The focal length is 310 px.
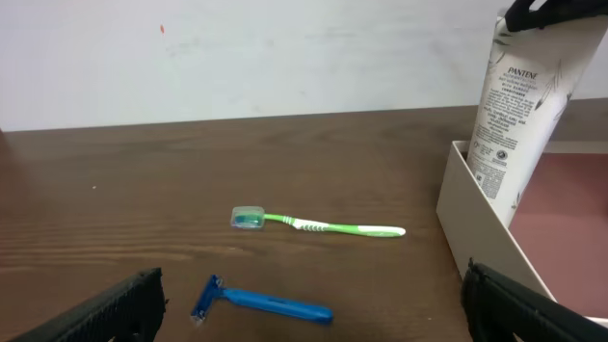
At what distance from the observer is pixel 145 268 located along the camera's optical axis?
30.8 cm

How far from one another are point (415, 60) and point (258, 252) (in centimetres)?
44.6

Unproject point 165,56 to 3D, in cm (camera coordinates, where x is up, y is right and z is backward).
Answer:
(19.5, -23.6, -53.1)

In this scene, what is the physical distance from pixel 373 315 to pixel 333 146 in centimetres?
28.6

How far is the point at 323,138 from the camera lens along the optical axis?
20.58 inches

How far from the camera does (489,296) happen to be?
0.073 metres

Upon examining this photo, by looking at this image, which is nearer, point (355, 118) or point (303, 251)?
point (303, 251)

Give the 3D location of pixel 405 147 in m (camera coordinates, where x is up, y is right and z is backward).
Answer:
(0.036, 0.158, -0.489)

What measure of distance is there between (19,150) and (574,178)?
78.6 cm

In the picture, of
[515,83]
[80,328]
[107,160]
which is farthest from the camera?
[107,160]

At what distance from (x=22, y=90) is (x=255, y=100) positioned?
1.328ft

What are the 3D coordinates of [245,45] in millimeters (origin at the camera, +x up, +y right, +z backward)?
(212, -99, -530)

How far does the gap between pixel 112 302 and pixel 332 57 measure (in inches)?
21.19

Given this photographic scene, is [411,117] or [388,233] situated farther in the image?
[411,117]

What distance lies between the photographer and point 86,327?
0.207 feet

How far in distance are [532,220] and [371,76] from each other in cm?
34.9

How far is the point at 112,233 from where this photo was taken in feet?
1.148

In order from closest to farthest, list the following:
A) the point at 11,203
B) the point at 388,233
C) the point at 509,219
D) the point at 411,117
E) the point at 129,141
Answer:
the point at 509,219, the point at 388,233, the point at 11,203, the point at 129,141, the point at 411,117

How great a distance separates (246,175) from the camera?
44.0 cm

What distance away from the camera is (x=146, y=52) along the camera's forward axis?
0.525m

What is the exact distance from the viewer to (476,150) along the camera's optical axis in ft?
0.897

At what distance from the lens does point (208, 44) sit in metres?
0.524

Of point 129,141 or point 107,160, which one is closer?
point 107,160
